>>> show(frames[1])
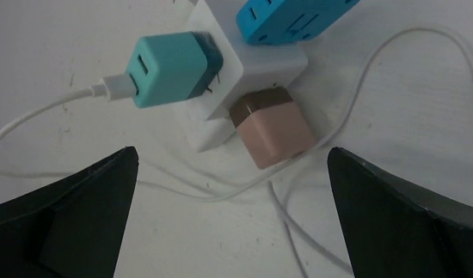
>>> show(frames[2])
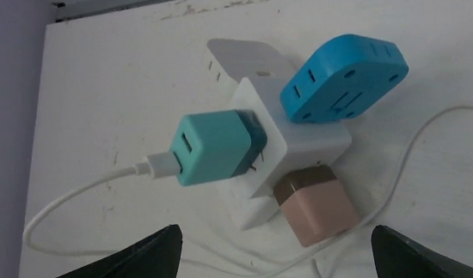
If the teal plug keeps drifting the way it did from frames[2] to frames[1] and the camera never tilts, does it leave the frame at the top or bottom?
top
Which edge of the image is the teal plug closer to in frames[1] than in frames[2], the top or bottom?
top
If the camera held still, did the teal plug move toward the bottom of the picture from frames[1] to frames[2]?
yes
